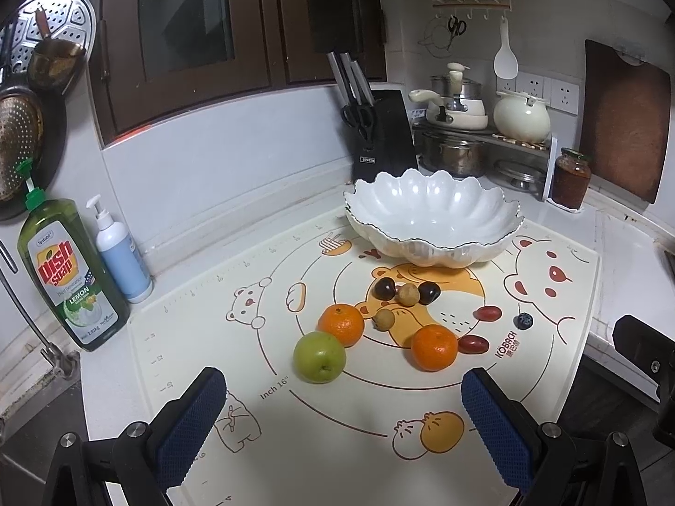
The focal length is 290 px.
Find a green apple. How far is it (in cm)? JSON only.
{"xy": [319, 357], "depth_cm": 24.3}
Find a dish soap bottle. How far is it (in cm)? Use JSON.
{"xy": [118, 250], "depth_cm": 32.4}
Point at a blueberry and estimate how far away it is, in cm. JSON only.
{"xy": [523, 321], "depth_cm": 28.0}
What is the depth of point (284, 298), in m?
0.365
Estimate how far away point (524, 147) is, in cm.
51.3
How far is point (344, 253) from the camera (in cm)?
43.2
